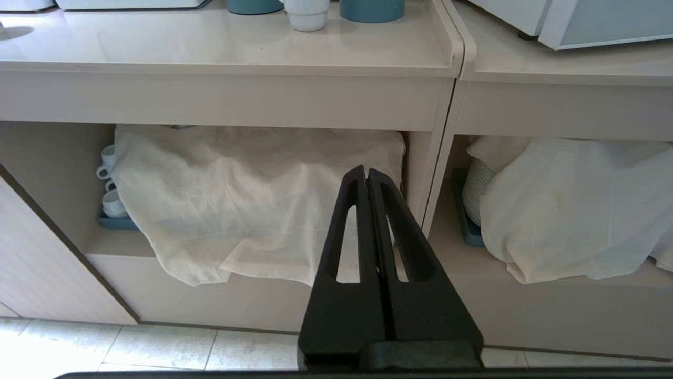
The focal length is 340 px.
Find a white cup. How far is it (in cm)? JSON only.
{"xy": [113, 207], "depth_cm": 85.7}
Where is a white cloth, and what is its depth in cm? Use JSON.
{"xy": [227, 188], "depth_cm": 77.0}
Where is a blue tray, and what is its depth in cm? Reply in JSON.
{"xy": [470, 229], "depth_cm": 83.3}
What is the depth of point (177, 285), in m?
0.902
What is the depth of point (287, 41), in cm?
52.3
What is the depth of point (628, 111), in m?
0.469
